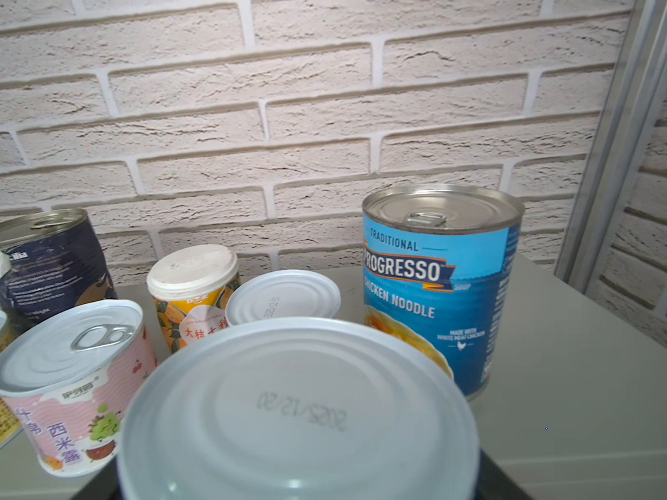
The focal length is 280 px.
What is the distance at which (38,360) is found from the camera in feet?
0.450

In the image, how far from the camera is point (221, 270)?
0.637 ft

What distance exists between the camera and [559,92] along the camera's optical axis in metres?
0.363

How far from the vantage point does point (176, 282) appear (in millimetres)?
180

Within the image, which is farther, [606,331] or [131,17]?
[131,17]

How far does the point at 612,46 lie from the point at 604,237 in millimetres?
210

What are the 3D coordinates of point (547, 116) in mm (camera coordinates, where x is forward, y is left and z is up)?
(373, -254, 151)

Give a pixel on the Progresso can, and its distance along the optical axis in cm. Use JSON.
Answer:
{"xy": [437, 293], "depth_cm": 15.6}

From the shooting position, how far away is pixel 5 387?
4.77 inches

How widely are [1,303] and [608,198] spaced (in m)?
0.628

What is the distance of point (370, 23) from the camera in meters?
0.305

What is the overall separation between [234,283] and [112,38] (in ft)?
0.990

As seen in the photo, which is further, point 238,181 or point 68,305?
point 238,181

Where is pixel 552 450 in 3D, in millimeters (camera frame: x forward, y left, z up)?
(168, -114, -99)

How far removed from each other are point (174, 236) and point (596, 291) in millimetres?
598

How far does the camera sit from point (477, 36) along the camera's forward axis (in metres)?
0.326

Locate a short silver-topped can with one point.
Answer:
(297,411)

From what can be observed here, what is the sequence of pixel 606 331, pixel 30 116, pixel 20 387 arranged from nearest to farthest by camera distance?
pixel 20 387
pixel 606 331
pixel 30 116

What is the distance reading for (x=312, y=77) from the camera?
0.319 m
